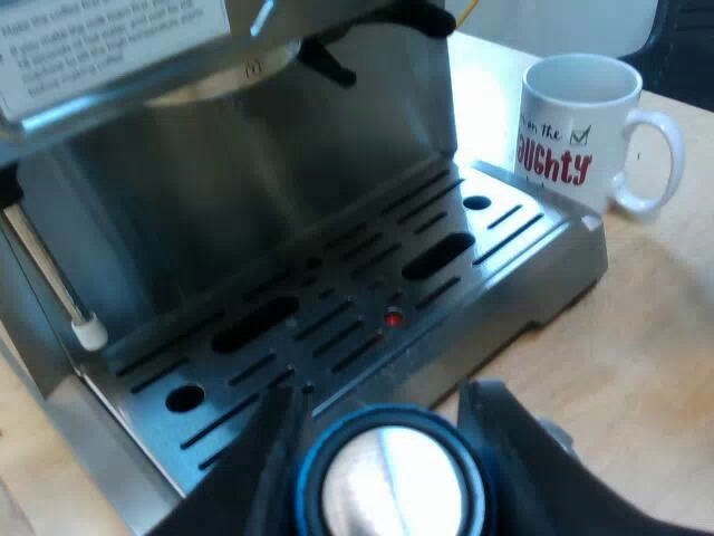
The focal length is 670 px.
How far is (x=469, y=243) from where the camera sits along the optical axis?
1.370ft

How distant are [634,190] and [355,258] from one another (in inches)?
10.24

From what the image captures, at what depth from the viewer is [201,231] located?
36.7 cm

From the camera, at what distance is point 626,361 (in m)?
0.41

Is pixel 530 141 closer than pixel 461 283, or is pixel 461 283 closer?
pixel 461 283

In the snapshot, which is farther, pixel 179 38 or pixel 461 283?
pixel 461 283

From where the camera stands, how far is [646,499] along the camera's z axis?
0.34 metres

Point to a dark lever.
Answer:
[329, 61]

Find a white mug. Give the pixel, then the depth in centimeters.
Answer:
(580, 128), 45.9 centimeters

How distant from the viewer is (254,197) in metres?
0.38

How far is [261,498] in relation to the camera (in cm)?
8.2

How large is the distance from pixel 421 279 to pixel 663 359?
152 mm

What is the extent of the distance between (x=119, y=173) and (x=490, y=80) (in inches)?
18.58

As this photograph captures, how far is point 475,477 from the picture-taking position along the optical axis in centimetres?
8.6

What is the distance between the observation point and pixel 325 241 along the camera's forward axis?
420 mm

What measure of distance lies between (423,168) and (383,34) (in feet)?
0.34

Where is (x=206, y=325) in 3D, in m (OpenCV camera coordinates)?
(-0.087, 0.022, 0.370)

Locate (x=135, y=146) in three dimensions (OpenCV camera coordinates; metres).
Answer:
(-0.108, -0.065, 0.318)

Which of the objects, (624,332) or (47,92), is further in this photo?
(624,332)

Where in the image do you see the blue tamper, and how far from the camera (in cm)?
(391,478), 8.5 cm
